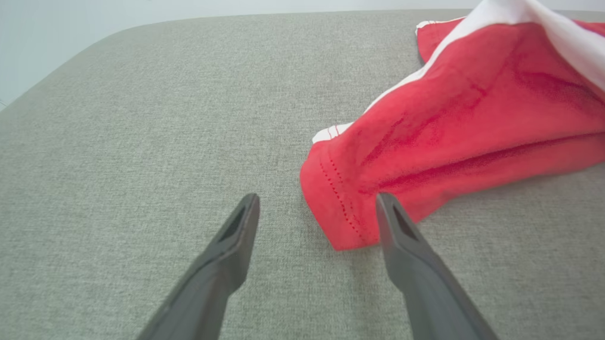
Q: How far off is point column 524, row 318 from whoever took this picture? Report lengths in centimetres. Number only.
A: 11.8
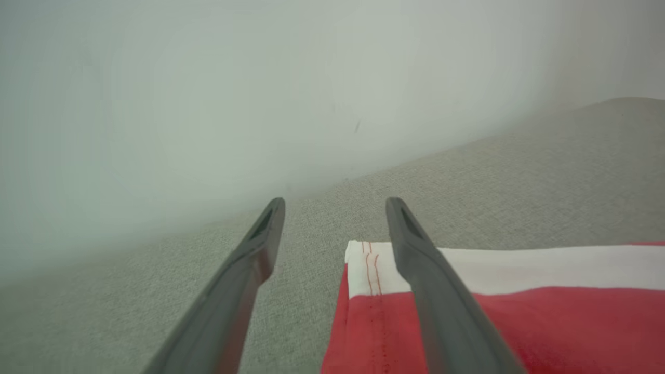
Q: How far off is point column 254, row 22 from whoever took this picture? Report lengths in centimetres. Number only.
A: 27.8
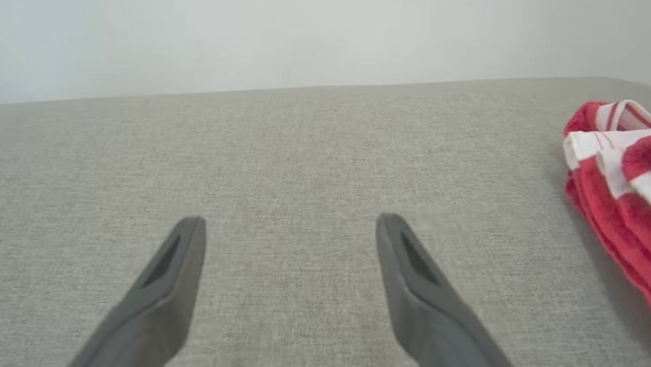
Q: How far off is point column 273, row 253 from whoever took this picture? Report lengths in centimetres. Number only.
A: 21.1
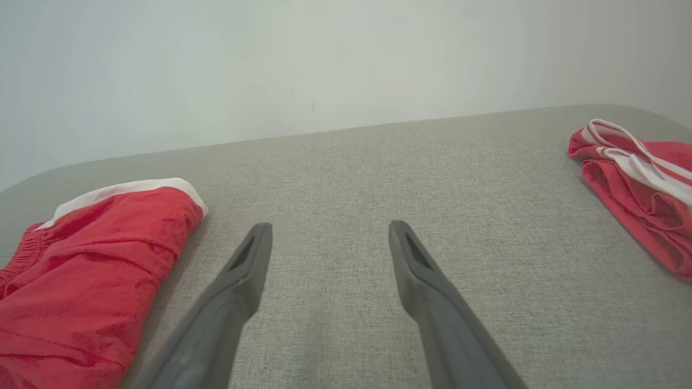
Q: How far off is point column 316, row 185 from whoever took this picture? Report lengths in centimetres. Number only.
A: 28.8
